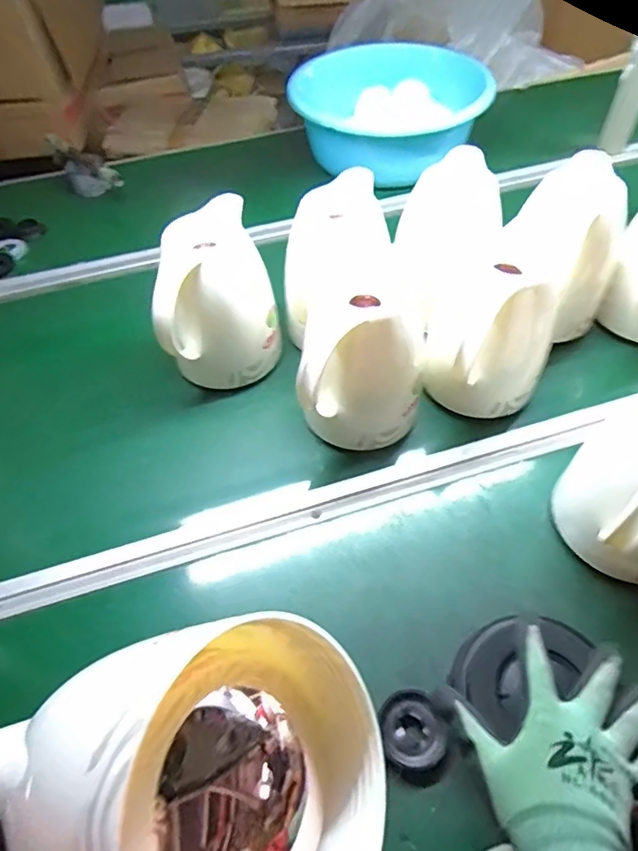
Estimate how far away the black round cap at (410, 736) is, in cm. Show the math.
Endpoints: (414, 689), (414, 782)
Actual span ~ 8.7 cm
Span in the image = 782 - 689 = 93 px
Focal length ~ 540 px
Distance = focal length * actual span / span in the image = 540 * 8.7 / 93 = 50.5 cm
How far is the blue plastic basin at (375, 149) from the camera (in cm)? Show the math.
Endpoints: (285, 96), (495, 96)
Actual span ~ 42.6 cm
Span in the image = 495 - 285 = 210 px
Distance = focal length * actual span / span in the image = 540 * 42.6 / 210 = 109.5 cm
